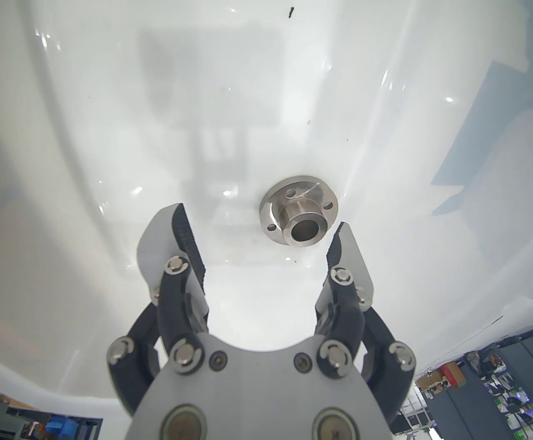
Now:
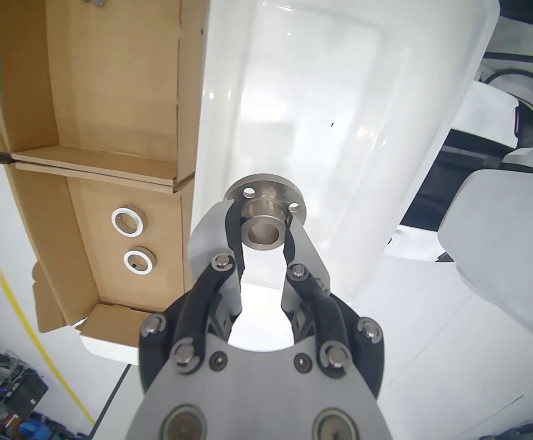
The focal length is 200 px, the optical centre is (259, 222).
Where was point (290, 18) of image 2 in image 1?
out of view
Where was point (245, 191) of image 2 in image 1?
moved
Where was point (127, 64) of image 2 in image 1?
out of view
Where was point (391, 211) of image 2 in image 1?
[414, 198]
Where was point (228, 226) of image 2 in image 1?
moved
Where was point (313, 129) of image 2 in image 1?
[237, 32]
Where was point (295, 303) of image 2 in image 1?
on the gripper
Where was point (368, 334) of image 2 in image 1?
on the gripper
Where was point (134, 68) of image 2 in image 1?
out of view
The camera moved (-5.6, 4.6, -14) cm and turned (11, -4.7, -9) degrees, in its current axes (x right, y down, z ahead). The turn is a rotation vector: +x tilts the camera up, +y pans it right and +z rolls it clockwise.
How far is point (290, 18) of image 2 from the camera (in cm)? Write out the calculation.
Match in image 1: out of view, so can't triangulate
Depth ≈ 19.3 cm
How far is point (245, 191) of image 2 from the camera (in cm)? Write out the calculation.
Match in image 1: it moved, so can't triangulate
Depth ≈ 13.9 cm
